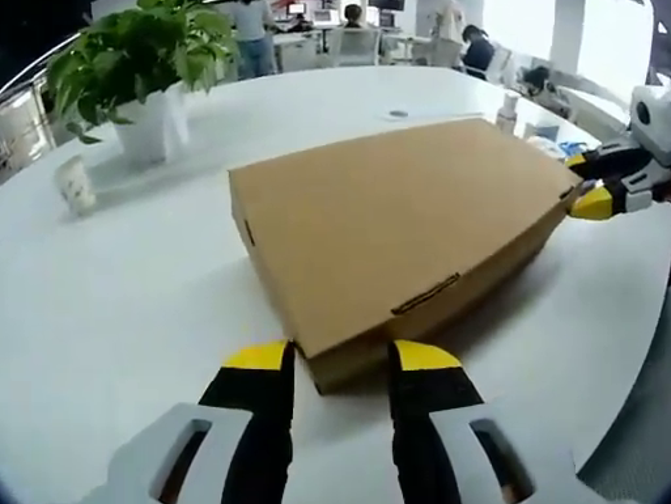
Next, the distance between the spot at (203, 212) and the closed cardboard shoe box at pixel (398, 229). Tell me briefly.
Around 10 inches, point to point.
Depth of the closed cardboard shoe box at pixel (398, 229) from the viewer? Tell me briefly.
It's roughly 6 inches from the lens.
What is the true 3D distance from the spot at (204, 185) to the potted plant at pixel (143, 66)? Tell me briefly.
My estimate is 9 inches.
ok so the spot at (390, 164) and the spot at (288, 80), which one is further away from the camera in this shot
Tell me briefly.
The spot at (288, 80) lies farther out.
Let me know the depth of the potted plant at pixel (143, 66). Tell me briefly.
It's 10 inches away.
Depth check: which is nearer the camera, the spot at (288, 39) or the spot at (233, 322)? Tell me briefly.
The spot at (233, 322) is closer to the camera.
